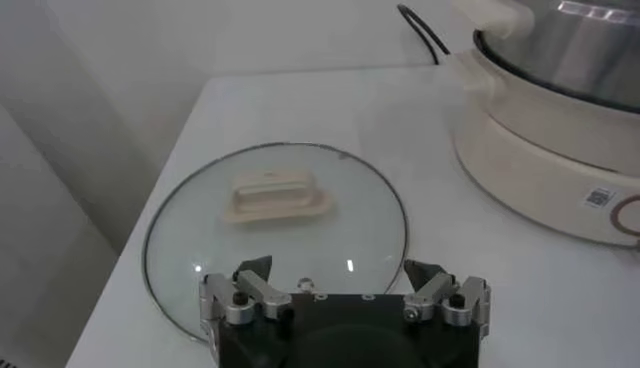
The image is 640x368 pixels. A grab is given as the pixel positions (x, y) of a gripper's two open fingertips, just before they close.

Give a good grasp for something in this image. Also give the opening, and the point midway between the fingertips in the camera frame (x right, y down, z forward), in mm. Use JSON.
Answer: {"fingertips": [[292, 225], [318, 176]], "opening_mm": 75, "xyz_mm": [-16, 14, 348]}

